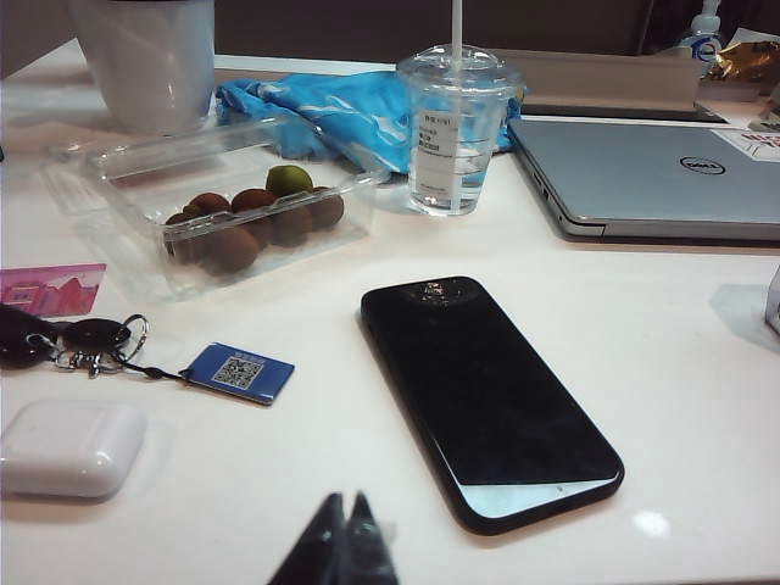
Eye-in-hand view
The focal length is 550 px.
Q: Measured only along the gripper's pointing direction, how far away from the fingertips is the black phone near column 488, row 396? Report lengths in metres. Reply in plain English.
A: Estimated 0.155 m.
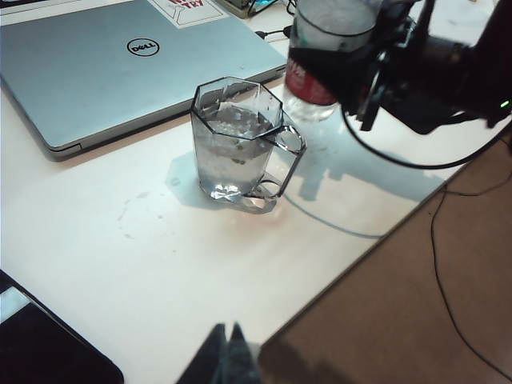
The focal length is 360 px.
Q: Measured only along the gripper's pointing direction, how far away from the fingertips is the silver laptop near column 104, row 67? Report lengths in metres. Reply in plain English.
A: Estimated 0.387 m.
